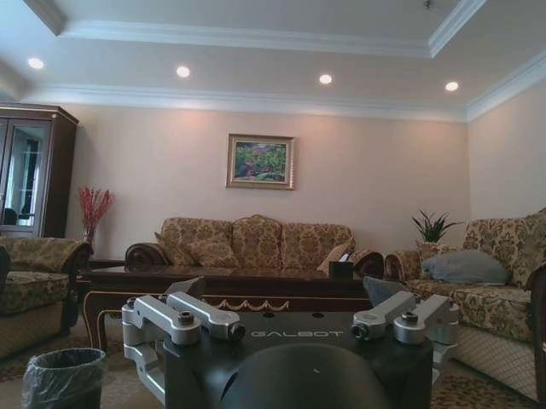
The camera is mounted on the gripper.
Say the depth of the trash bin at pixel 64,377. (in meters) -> 1.05
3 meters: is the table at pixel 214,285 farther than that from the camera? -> No
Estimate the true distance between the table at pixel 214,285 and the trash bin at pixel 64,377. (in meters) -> 0.80
